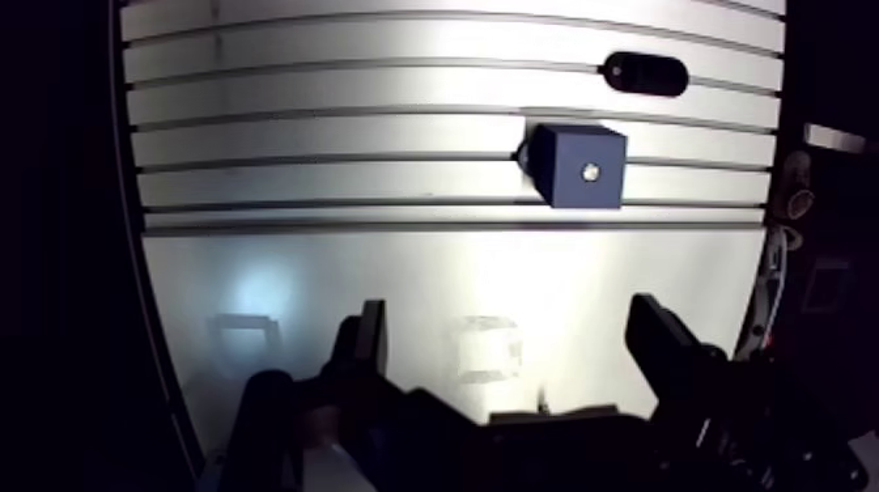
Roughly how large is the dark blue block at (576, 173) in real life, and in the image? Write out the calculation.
Actual size ≈ 7.9 cm
Opposite edges: (576, 126), (576, 207)
Size in pixels = 207 − 126 = 81 px
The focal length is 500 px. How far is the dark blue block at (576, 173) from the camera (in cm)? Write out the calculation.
Distance = focal length × actual size / size in pixels = 500 × 7.9 / 81 = 48.8 cm
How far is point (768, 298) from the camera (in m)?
0.579
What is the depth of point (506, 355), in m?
0.611
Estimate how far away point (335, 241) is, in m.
0.546
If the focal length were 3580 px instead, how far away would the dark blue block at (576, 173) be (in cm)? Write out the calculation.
Distance = focal length × actual size / size in pixels = 3580 × 7.9 / 81 = 349.2 cm
